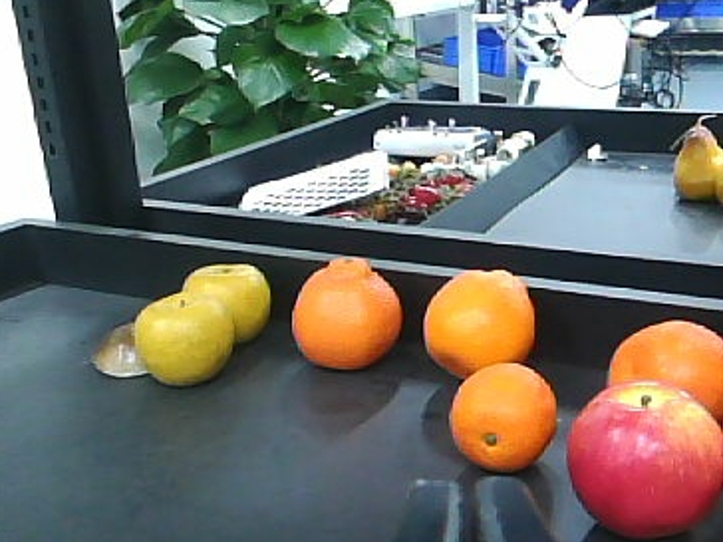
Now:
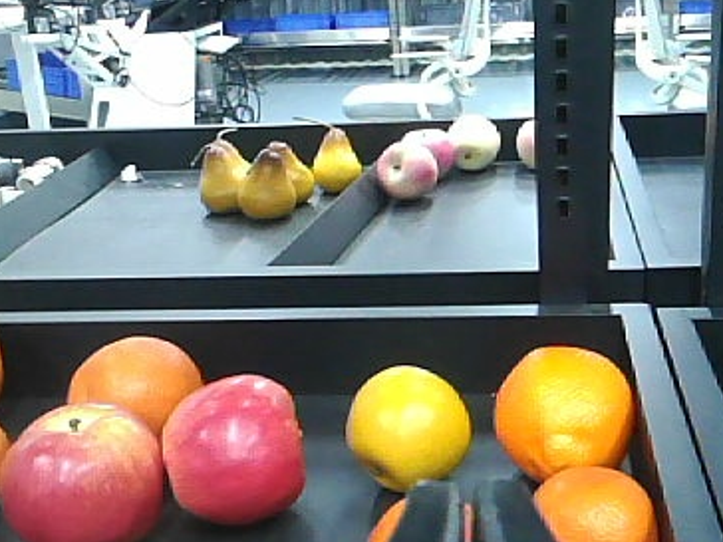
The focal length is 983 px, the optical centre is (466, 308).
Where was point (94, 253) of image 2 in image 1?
[575, 227]
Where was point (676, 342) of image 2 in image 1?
out of view
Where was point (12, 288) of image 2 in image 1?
[530, 255]
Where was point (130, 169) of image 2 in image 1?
[595, 148]
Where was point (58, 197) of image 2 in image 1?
[538, 170]
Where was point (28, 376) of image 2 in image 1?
[549, 341]
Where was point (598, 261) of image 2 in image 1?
out of view
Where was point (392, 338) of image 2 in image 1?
out of view
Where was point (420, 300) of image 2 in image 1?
out of view
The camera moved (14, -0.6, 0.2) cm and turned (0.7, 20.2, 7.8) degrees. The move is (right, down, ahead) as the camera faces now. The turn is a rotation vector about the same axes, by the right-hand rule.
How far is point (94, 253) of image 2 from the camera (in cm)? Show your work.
Match in image 1: (575, 227)
Lens distortion: small
Without the rotation = (575, 227) rotated by (-0.7, -20.2, -7.8) degrees = (213, 247)
Disparity in x = 213 − 94 = 119 px
Pixels from centre = 213 − 466 = -253 px
Depth = (focal length × move right − pixels from centre × move ahead) / disparity = (983 × 14 − (-253) × 0.2) / 119 = (13762 − (-50.6)) / 119 = 13812.6 / 119 = 116.1 cm
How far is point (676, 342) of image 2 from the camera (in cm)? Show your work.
Match in image 1: out of view, so can't triangulate
Depth ≈ 70.8 cm
